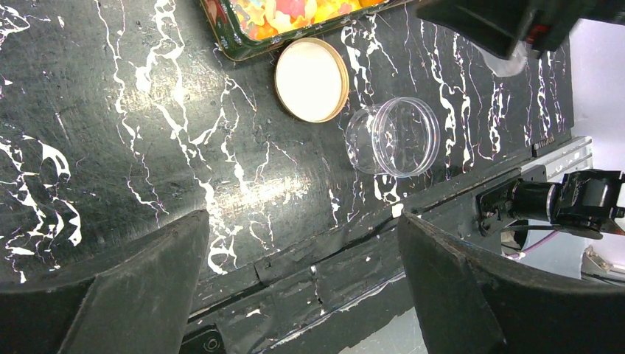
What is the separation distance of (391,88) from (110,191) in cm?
32.0

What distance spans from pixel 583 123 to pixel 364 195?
0.595 meters

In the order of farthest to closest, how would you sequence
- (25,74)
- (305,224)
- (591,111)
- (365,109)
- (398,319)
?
(591,111), (398,319), (365,109), (305,224), (25,74)

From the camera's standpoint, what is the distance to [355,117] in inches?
14.31

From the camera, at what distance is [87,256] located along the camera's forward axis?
9.74 inches

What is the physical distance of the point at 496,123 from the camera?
504 millimetres

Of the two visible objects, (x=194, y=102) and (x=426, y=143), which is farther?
(x=426, y=143)

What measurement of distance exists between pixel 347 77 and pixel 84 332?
325 mm

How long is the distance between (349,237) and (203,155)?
0.193 m

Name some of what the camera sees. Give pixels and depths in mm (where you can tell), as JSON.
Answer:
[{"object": "clear jar", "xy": [392, 137]}, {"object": "desk", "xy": [148, 147], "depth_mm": 264}]

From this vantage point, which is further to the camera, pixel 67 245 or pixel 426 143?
pixel 426 143

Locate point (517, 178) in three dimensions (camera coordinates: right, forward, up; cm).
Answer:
(35.2, 52.9, 0.2)

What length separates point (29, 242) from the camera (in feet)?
0.753

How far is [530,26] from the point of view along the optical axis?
0.199m

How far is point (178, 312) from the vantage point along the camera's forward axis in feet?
0.378

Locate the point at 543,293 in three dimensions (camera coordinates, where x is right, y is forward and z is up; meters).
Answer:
(0.044, 0.058, -0.021)

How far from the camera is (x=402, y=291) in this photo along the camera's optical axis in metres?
0.419

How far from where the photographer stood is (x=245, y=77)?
0.986 ft
